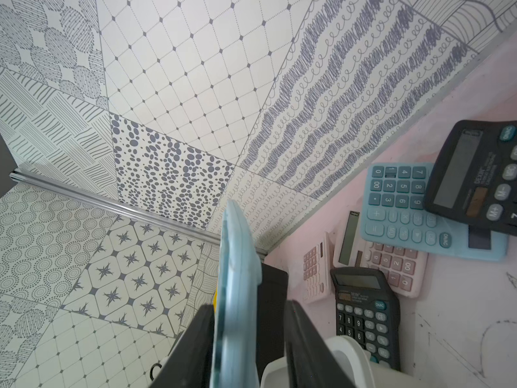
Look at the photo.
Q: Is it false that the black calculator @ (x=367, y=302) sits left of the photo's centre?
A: Yes
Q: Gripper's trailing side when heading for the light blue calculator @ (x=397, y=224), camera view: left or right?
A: Left
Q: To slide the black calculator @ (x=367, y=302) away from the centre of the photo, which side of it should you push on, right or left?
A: Left
